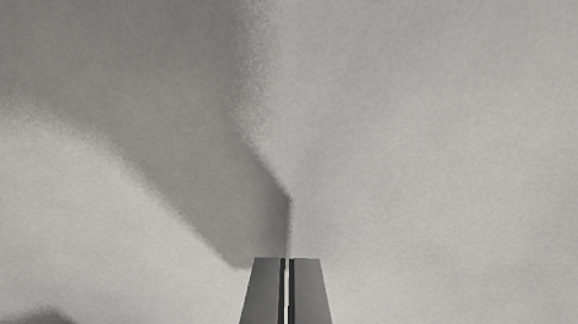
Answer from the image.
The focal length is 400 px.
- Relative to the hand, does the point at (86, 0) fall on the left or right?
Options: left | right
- left
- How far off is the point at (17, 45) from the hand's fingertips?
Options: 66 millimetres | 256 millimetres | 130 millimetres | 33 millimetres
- 66 millimetres
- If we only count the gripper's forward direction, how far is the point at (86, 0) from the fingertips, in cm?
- 0.7 centimetres
